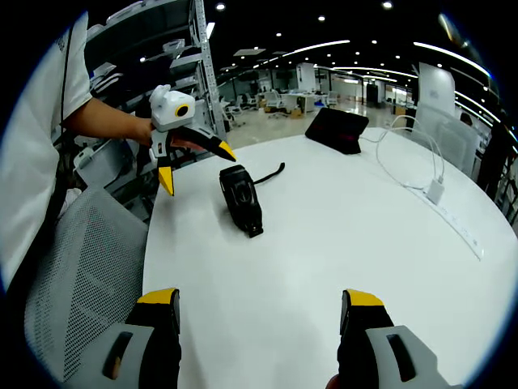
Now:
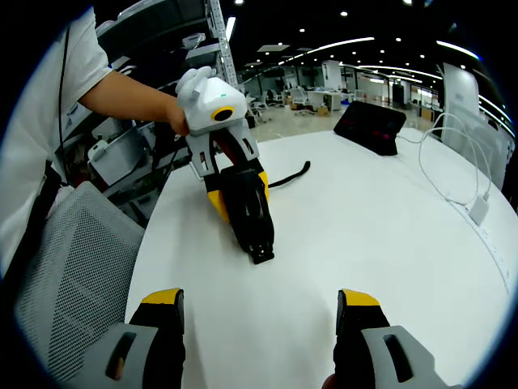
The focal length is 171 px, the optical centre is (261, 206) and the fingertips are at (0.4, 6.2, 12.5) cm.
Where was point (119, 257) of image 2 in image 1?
[129, 251]
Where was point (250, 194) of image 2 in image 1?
[244, 186]
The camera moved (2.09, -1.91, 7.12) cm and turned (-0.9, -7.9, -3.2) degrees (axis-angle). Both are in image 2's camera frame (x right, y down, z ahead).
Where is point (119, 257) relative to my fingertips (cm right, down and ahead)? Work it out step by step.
In image 1: (129, 251)
Lens distortion: too large to triangulate
Depth by eye: about 19.8 cm
Right of the camera: about -23.1 cm
Down from the camera: about 8.2 cm
Offset = (right, down, depth) - fingertips = (-23.1, 8.2, 19.8) - (0.4, 6.2, 12.5) = (-23.5, 2.0, 7.3) cm
If I closed now, would that point be between the fingertips? no
